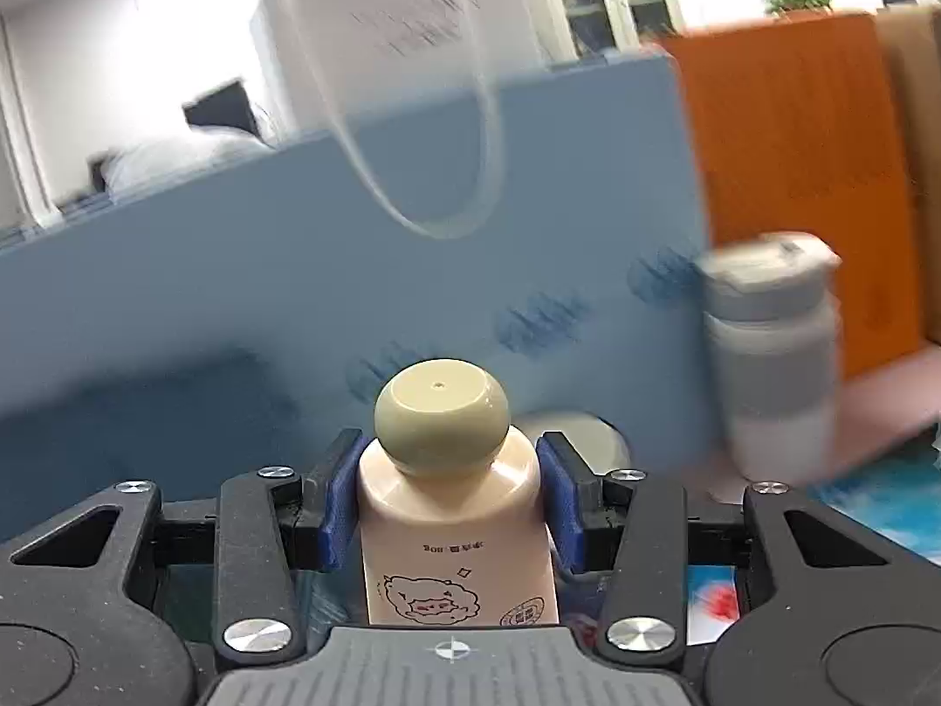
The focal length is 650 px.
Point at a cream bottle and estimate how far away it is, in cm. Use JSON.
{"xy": [455, 523], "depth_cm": 10.3}
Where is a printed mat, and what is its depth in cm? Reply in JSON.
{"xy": [909, 523], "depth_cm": 28.0}
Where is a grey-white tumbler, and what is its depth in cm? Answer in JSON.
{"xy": [773, 357], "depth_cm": 33.0}
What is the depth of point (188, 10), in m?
3.59
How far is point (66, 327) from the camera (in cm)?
30.9
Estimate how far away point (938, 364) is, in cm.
40.9
